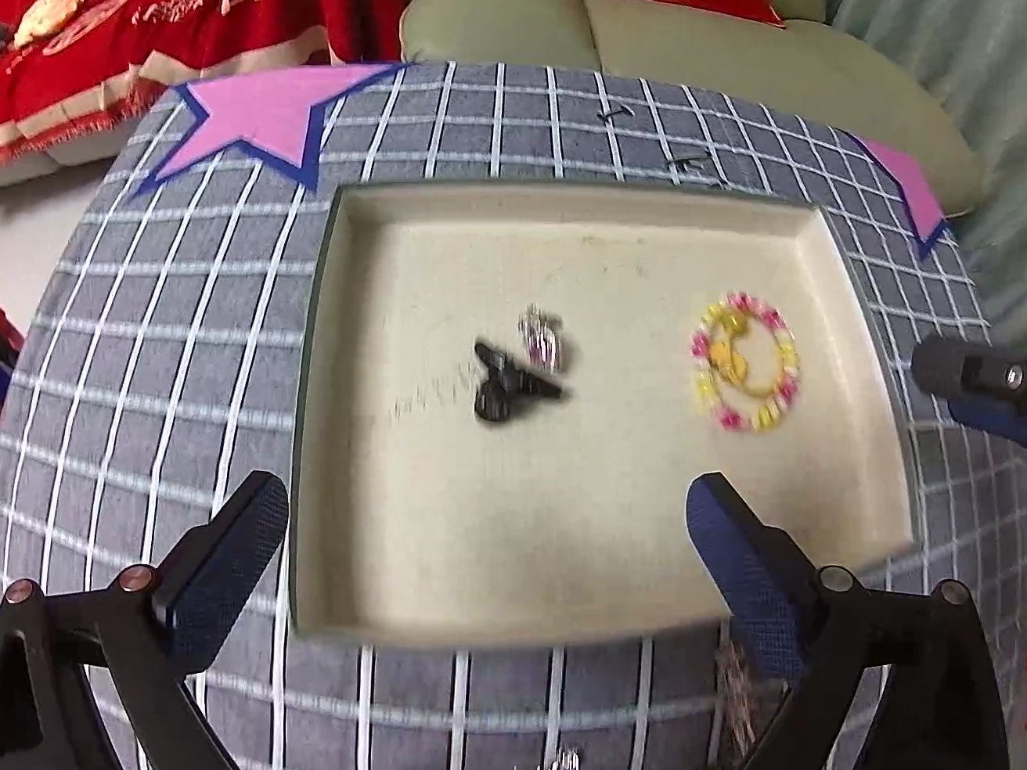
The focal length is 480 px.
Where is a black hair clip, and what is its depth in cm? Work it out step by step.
Location: (509, 383)
Opposite edges: (485, 421), (520, 366)
Size in the image = sqrt((520 - 485)**2 + (421 - 366)**2) = 65 px
Actual size ~ 2.8 cm
Depth = focal length * actual size / size in the image = 480 * 2.8 / 65 = 20.7 cm
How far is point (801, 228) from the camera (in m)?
0.260
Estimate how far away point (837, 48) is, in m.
0.634
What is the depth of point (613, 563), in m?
0.183
